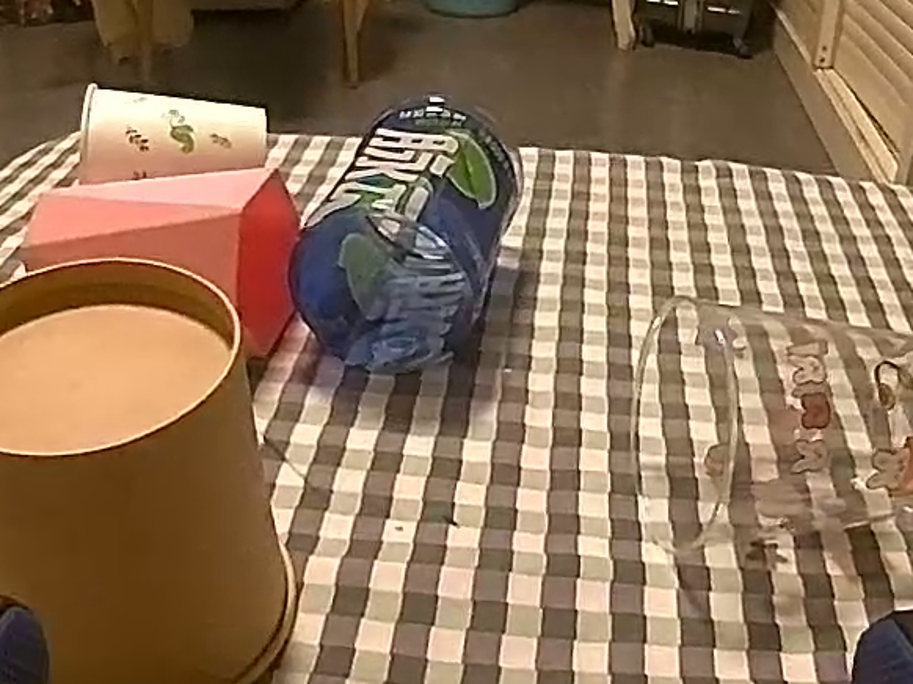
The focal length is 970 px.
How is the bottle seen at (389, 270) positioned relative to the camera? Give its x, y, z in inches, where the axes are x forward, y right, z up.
[12.4, -0.9, 0.7]
